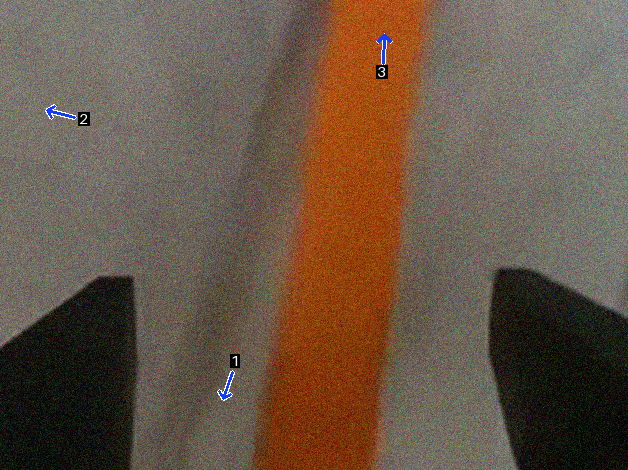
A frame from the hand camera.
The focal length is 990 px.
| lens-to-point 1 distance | 12.2cm. |
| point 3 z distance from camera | 10.6cm. |
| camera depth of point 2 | 11.4cm. |
